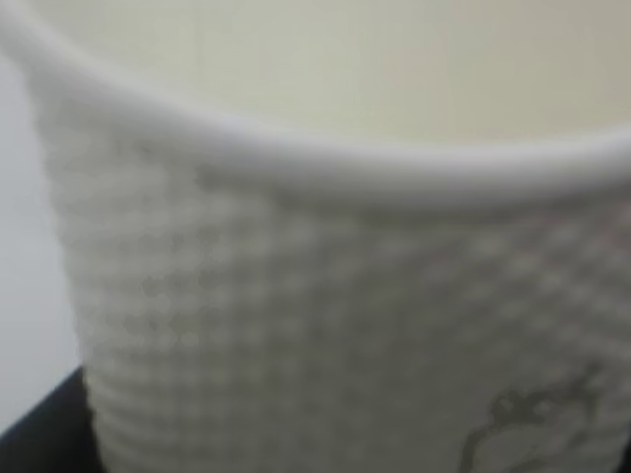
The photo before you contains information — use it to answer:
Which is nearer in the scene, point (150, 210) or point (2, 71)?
point (150, 210)

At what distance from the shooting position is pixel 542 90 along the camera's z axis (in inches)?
4.45

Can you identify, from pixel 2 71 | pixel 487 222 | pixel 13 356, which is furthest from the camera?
pixel 2 71

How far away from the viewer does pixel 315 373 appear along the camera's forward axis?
0.219 feet

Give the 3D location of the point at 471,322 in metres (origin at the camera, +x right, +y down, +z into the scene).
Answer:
(0.011, 0.006, 0.063)

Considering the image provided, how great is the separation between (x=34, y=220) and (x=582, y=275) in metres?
0.426

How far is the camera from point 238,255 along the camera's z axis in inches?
2.46

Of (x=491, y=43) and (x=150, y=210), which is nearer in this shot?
(x=150, y=210)

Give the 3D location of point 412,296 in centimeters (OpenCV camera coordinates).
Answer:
(0.7, 0.4, 6.1)

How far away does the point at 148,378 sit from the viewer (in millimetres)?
76

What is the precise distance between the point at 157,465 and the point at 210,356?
18 millimetres

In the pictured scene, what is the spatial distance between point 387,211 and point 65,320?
35.3 cm

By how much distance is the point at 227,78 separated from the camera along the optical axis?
11.4 centimetres

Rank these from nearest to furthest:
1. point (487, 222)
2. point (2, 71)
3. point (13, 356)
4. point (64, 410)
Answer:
1. point (487, 222)
2. point (64, 410)
3. point (13, 356)
4. point (2, 71)

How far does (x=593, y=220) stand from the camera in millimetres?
61

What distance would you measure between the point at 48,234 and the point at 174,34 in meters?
0.359

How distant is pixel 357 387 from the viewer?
67 millimetres

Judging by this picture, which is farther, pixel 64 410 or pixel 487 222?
pixel 64 410

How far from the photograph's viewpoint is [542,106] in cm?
11.4

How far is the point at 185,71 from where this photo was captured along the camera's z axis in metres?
0.109

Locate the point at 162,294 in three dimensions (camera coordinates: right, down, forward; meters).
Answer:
(-0.012, 0.005, 0.068)
